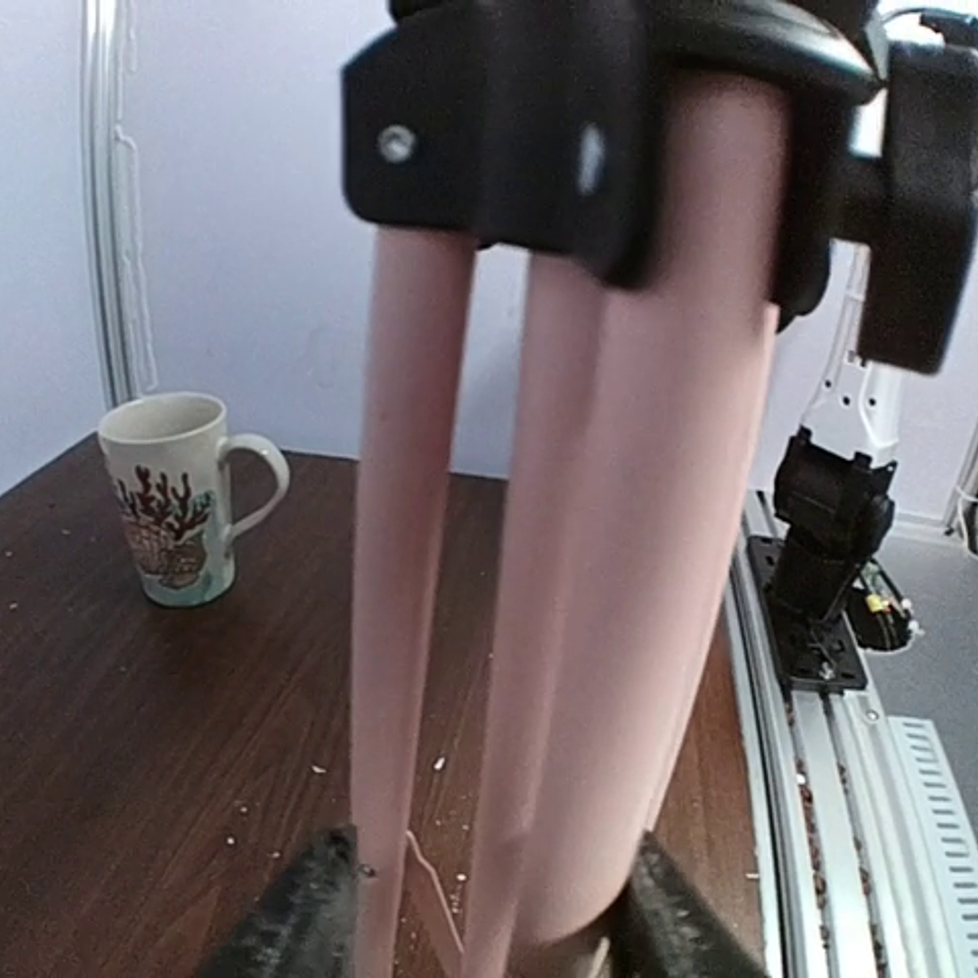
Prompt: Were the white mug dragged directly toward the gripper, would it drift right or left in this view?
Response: right

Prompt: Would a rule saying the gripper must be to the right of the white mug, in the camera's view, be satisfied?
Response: yes

